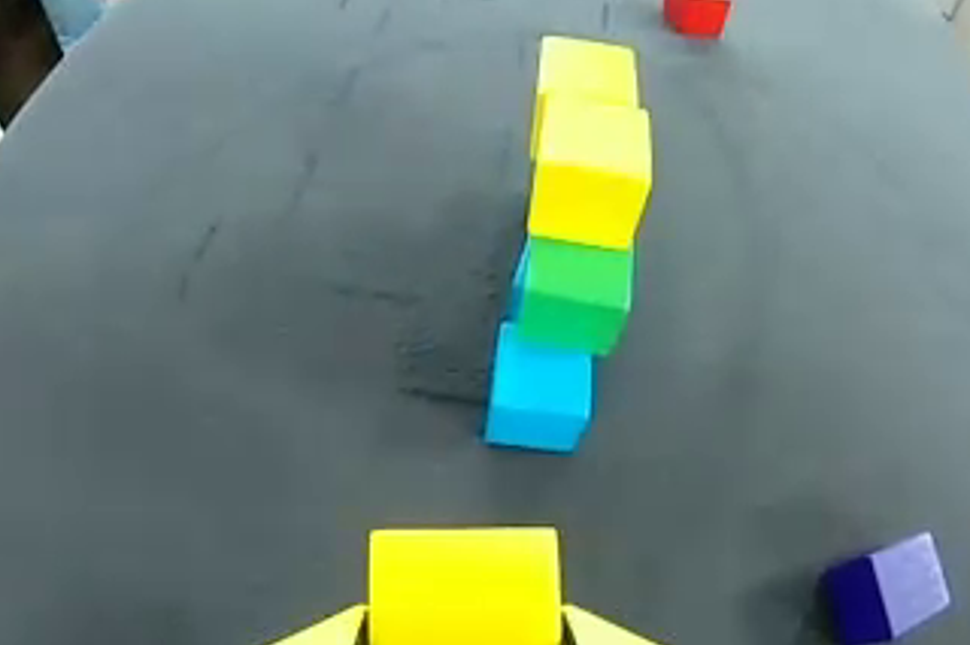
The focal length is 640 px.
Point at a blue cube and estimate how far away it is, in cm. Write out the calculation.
Pixel: (544, 389)
Opposite edges: (491, 383), (593, 397)
Apparent size = sqrt((593 - 491)^2 + (397 - 383)^2) = 103 px
Real size: about 3.1 cm
Distance from the camera = focal length * real size / apparent size = 640 * 3.1 / 103 = 19.3 cm
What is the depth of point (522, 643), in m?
0.10
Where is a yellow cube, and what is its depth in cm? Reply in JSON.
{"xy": [465, 604], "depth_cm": 9.9}
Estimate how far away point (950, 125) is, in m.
0.32
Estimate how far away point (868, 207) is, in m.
0.28
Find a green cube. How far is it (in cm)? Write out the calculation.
Pixel: (571, 286)
Opposite edges: (518, 289), (629, 304)
Apparent size = sqrt((629 - 518)^2 + (304 - 289)^2) = 112 px
Real size: about 3.1 cm
Distance from the camera = focal length * real size / apparent size = 640 * 3.1 / 112 = 17.7 cm
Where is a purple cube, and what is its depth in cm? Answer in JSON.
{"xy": [889, 588], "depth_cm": 16.3}
